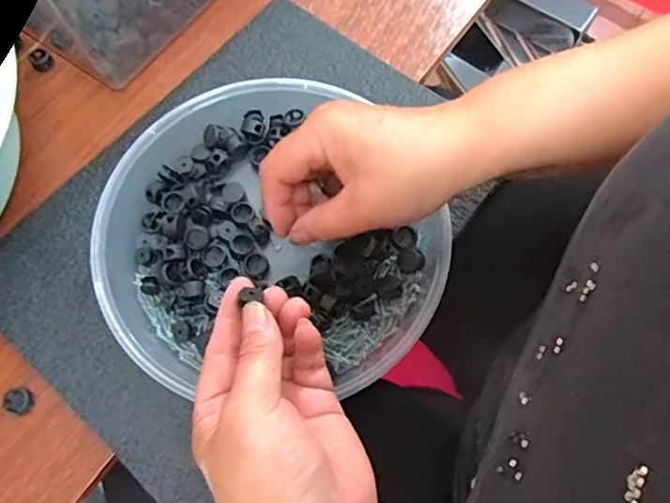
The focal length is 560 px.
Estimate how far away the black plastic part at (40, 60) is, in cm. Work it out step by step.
Endpoints: (34, 50), (48, 70)
True size: about 2.2 cm
Size in the image = sqrt((48 - 34)^2 + (70 - 50)^2) = 24 px
Depth = focal length * true size / size in the image = 560 * 2.2 / 24 = 51.3 cm
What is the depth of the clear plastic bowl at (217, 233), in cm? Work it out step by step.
Endpoints: (91, 238), (453, 238)
True size: about 25.3 cm
Size in the image = 453 - 91 = 362 px
Depth = focal length * true size / size in the image = 560 * 25.3 / 362 = 39.1 cm
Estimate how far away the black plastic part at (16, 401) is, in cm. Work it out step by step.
Endpoints: (2, 401), (34, 401)
True size: about 2.2 cm
Size in the image = 34 - 2 = 32 px
Depth = focal length * true size / size in the image = 560 * 2.2 / 32 = 38.5 cm
